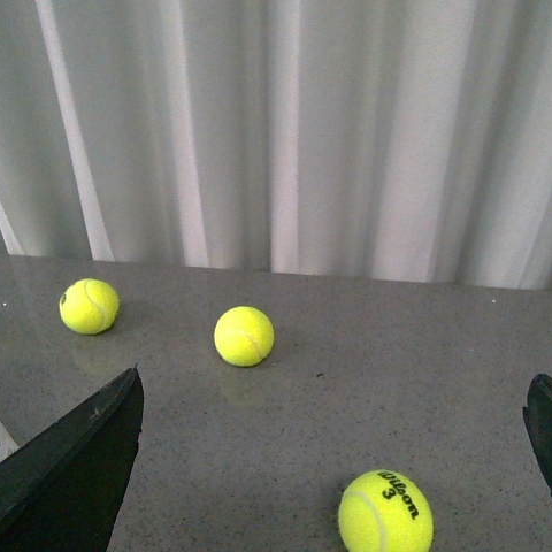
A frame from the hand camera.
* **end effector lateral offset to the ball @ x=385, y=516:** 56 mm to the right
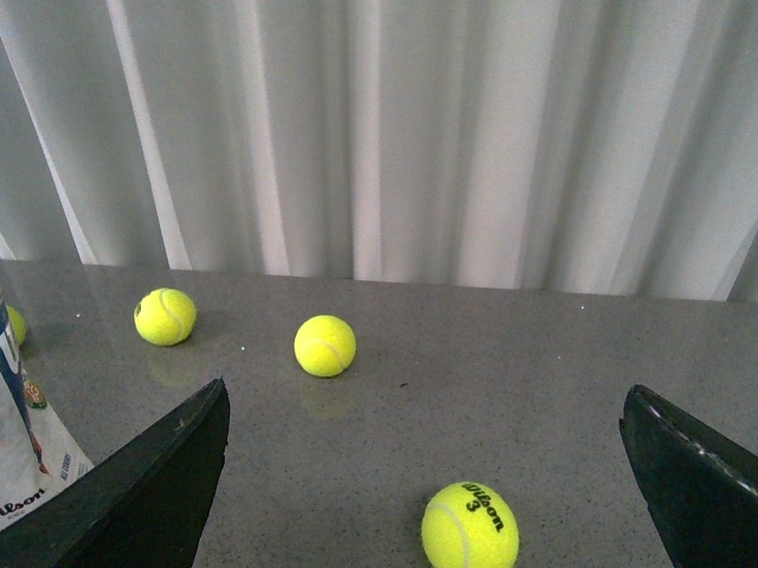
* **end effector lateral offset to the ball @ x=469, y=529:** 51 mm to the right
